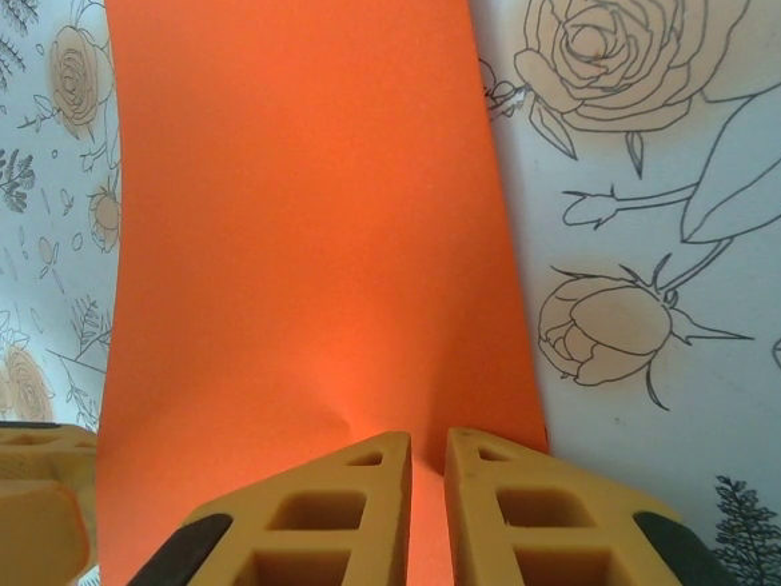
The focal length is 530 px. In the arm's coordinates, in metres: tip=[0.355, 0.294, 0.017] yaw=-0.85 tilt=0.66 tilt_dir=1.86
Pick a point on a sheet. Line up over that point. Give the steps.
Sheet: at (307, 212)
Going straight down, the gripper lands at: (433, 454)
Gap right in the image ≈ -0.027 m
Gap up in the image ≈ 0.041 m
Image right, in the arm's axes = (cos(yaw), sin(yaw)) = (cos(-0.85), sin(-0.85)) = (0.660, -0.751)
Image up, in the arm's axes = (-sin(yaw), cos(yaw)) = (0.751, 0.660)
Move = gap right * image right + gap up * image up = -0.027 * (0.660, -0.751) + 0.041 * (0.751, 0.660) = (0.013, 0.047) m
New position = tip + move = (0.355, 0.294) + (0.013, 0.047) = (0.368, 0.341) m
Distance to move = sqrt(0.013^2 + 0.047^2) = 0.049 m
Lined up before the move (within 0.02 m)? 0.049 >= 0.02, so no
